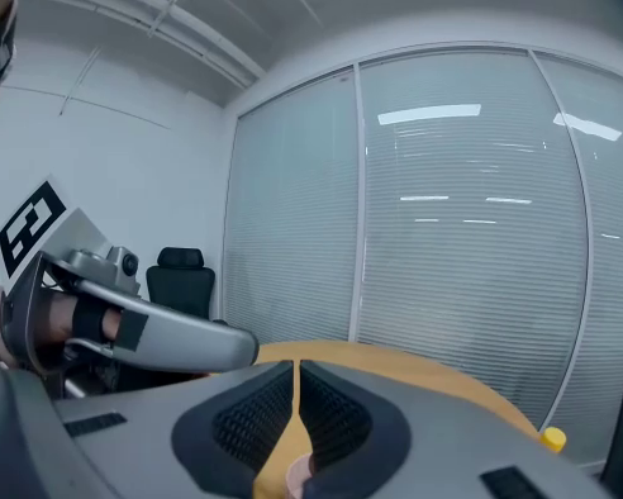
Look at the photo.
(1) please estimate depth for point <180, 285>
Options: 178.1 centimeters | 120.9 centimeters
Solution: 120.9 centimeters
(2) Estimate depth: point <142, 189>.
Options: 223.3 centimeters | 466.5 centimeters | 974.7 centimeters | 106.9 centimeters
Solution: 106.9 centimeters
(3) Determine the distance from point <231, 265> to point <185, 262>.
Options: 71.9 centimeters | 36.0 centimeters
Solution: 36.0 centimeters
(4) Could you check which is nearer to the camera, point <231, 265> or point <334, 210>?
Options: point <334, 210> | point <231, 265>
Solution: point <334, 210>
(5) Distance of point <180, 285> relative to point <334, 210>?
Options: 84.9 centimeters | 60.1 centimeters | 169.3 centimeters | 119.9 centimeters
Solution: 119.9 centimeters
